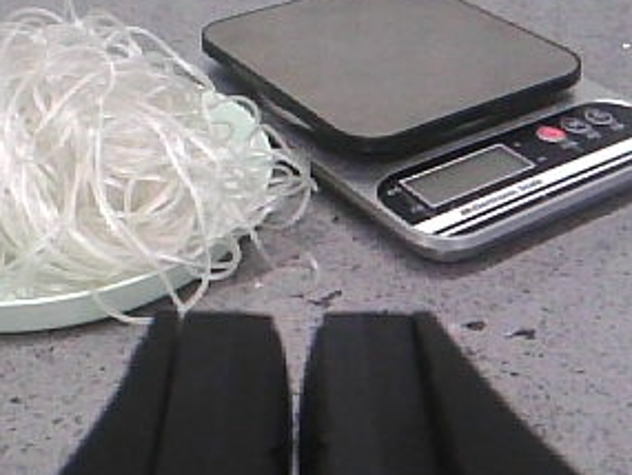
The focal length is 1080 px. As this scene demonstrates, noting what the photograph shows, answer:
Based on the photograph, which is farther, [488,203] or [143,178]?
[488,203]

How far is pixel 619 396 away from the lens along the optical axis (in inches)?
14.10

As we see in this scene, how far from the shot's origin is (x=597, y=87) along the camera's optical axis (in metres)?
0.495

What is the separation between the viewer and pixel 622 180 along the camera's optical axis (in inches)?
17.54

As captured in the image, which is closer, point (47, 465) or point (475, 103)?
point (47, 465)

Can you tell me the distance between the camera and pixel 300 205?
0.453 meters

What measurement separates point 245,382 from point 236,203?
30.8 cm

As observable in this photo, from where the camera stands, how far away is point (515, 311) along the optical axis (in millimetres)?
393

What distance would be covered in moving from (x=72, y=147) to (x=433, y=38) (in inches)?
8.23

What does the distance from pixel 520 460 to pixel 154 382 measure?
3.3 centimetres

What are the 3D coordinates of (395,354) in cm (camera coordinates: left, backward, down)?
(-0.8, -10.8, 1.1)

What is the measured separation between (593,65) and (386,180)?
0.657ft

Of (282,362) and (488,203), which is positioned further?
(488,203)

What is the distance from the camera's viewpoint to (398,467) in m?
0.092

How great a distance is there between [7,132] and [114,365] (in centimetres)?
8.7

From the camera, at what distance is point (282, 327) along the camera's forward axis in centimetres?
38.5

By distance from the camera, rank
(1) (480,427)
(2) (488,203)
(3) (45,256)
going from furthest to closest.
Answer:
(2) (488,203)
(3) (45,256)
(1) (480,427)

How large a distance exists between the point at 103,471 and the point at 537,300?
1.077 feet

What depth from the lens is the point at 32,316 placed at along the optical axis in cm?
36.9

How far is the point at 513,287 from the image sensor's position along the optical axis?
40.6 cm

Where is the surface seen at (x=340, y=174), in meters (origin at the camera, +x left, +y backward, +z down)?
(-0.010, -0.434, -0.025)

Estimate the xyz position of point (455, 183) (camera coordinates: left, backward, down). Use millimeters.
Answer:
(-55, -424, -21)

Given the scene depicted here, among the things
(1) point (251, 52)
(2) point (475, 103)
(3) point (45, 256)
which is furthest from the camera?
(1) point (251, 52)
